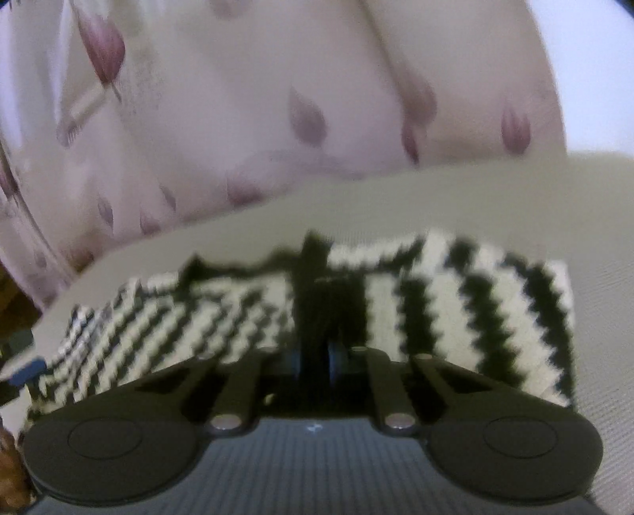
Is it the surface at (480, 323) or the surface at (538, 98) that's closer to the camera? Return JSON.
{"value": "surface at (480, 323)"}
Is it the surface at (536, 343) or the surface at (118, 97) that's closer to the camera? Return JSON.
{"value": "surface at (536, 343)"}
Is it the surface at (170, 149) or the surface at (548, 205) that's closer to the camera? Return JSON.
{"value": "surface at (548, 205)"}
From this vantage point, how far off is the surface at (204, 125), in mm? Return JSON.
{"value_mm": 398}
